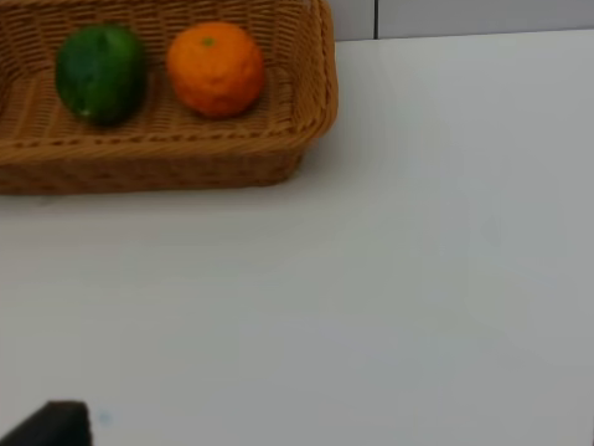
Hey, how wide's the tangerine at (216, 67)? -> 2.9 inches
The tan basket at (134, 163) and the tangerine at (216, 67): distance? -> 3.9 inches
